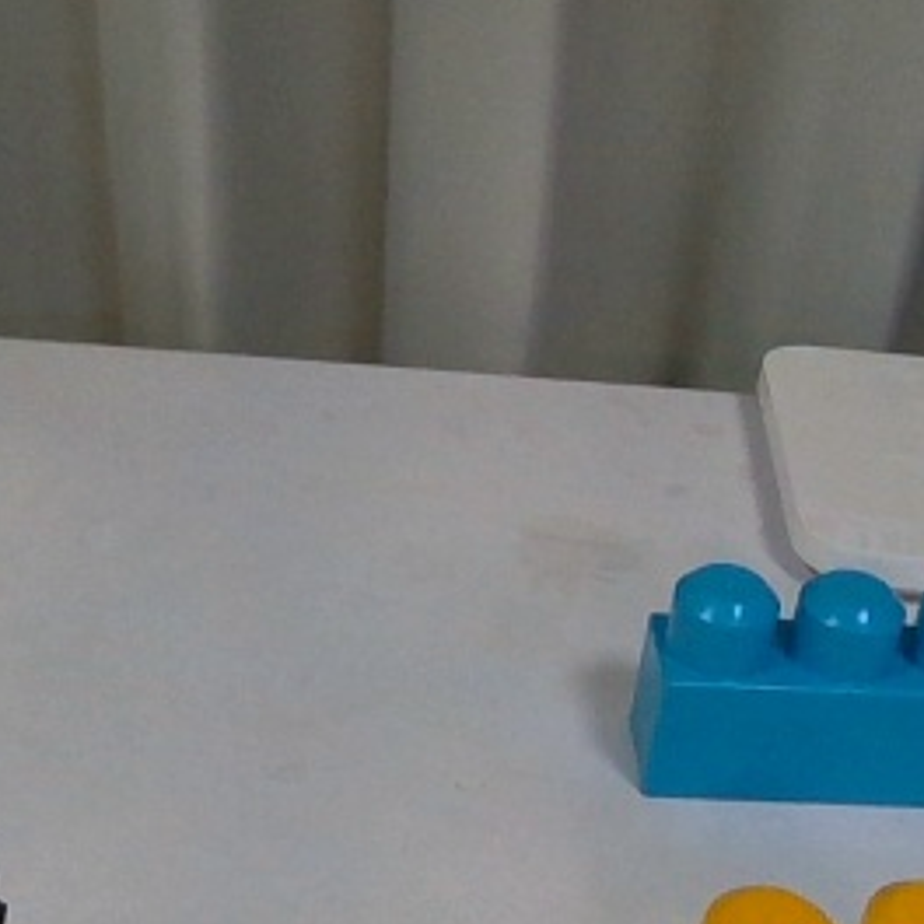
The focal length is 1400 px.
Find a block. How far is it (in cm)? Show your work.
Pixel: (866, 705)
Opposite edges: (826, 804), (838, 570)
Size in the image = sqrt((838 - 826)**2 + (804 - 570)**2) = 234 px
Real size ~ 6.3 cm
Distance = focal length * real size / size in the image = 1400 * 6.3 / 234 = 37.7 cm
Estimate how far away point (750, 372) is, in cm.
65.4
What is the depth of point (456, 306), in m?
0.635
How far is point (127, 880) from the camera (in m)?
0.343
